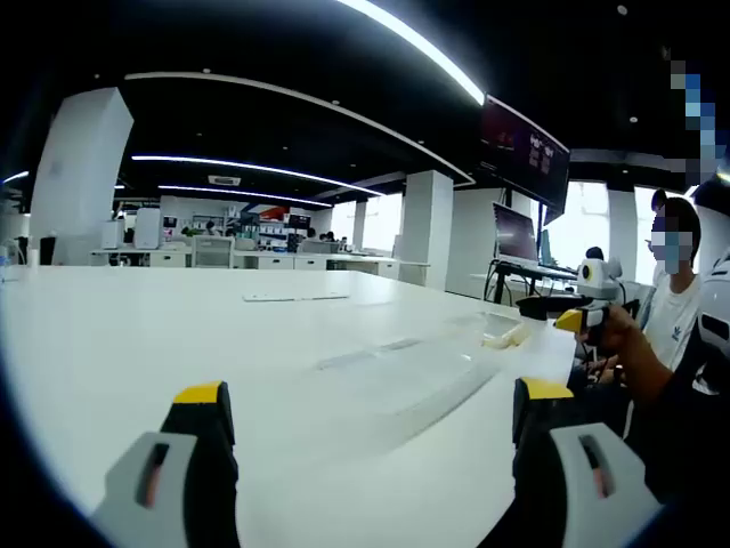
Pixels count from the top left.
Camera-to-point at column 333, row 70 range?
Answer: 185.5 centimetres
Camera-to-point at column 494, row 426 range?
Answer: 16.1 centimetres
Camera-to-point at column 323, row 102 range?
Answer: 227.4 centimetres
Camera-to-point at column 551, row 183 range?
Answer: 85.5 centimetres
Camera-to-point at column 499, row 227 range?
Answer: 84.8 centimetres
